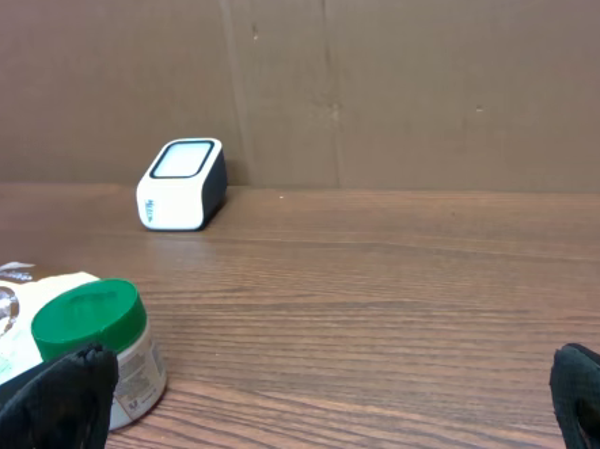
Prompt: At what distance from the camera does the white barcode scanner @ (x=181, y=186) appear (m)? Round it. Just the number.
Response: 0.55

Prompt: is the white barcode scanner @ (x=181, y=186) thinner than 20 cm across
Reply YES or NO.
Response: YES

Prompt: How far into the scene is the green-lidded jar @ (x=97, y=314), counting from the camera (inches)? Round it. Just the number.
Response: 11

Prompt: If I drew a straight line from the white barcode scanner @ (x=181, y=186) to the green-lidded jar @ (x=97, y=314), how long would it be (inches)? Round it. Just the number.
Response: 11

